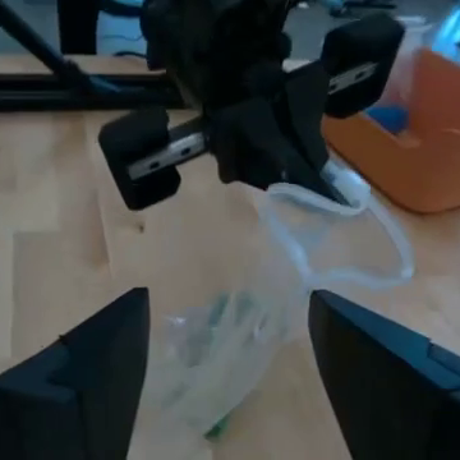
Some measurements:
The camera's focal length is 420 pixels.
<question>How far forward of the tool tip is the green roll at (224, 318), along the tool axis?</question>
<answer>22.1 centimeters forward.</answer>
